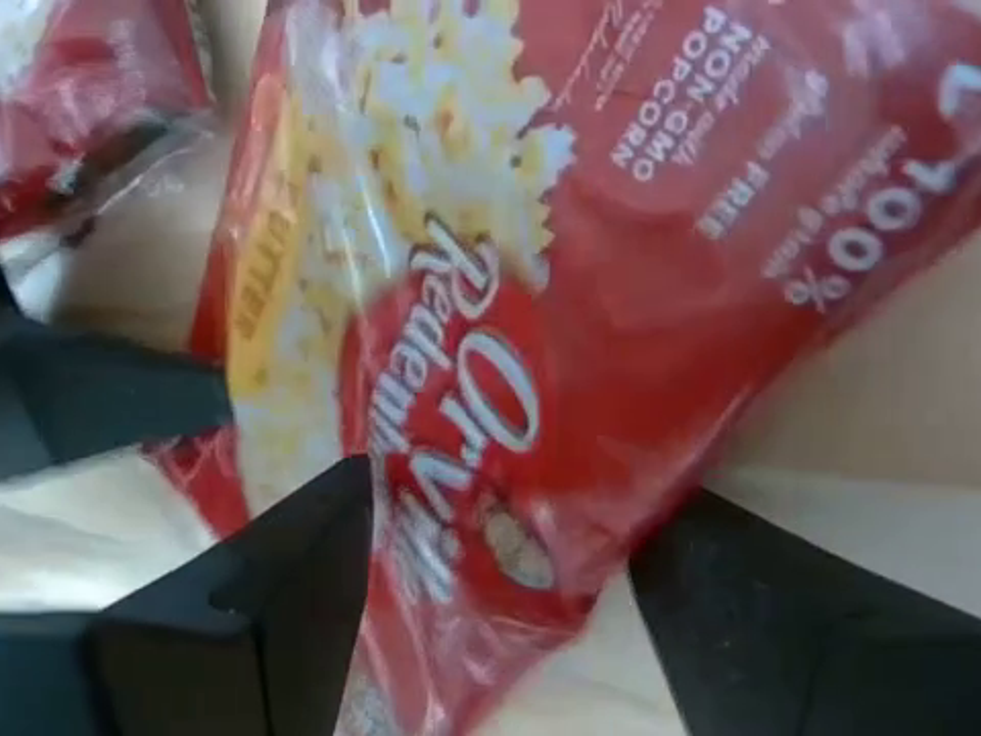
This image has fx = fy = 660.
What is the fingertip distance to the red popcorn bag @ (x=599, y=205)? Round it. Around 2 in to the red popcorn bag @ (x=599, y=205).
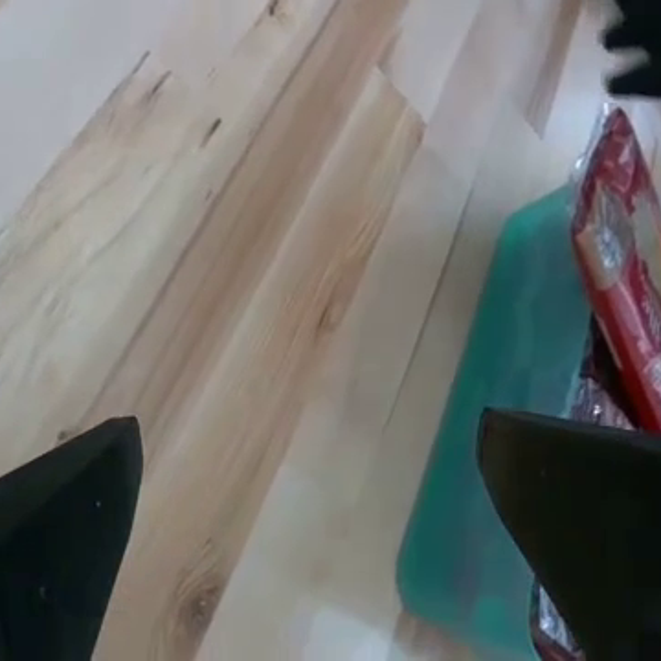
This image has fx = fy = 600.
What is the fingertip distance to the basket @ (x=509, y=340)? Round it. Around 9 in to the basket @ (x=509, y=340).
